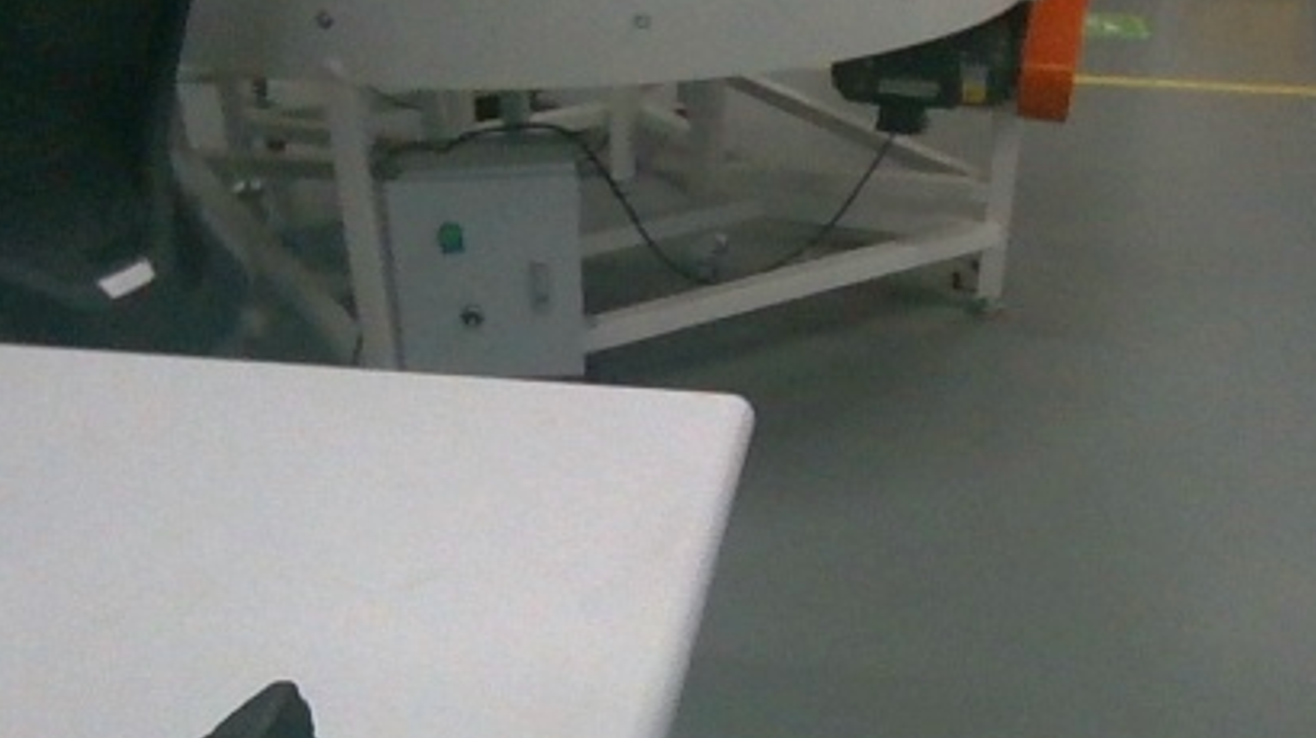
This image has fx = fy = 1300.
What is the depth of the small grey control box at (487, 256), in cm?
173.3
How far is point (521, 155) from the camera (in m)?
1.735
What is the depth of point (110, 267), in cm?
124.4
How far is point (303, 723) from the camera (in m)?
0.098
